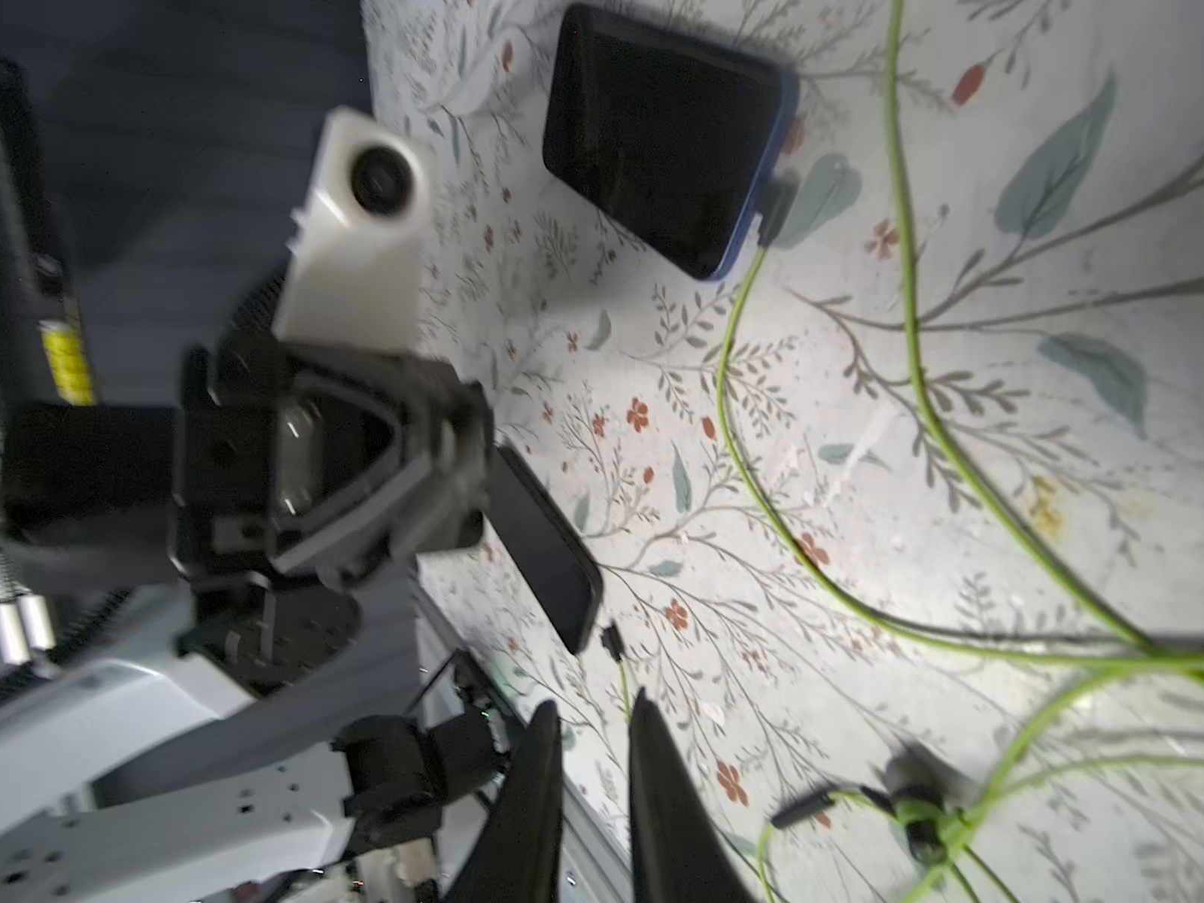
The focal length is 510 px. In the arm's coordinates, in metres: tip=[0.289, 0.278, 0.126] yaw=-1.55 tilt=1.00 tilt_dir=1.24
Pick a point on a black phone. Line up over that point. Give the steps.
Black phone: pixel (670, 114)
Where the gripper would land: (902, 583)
Error right in the image: about -0.099 m
Error up in the image: about 0.154 m
Image right, in the arm's axes = (cos(yaw), sin(yaw)) = (cos(-1.55), sin(-1.55)) = (0.021, -1.000)
Image up, in the arm's axes = (-sin(yaw), cos(yaw)) = (1.000, 0.021)
Move = error right * image right + error up * image up = -0.099 * (0.021, -1.000) + 0.154 * (1.000, 0.021) = (0.152, 0.102) m
Target = tip + move = (0.289, 0.278) + (0.152, 0.102) = (0.441, 0.380) m
Distance to move = sqrt(0.152^2 + 0.102^2) = 0.183 m
Already lined up (within 0.02 m)? 0.183 >= 0.02, so no
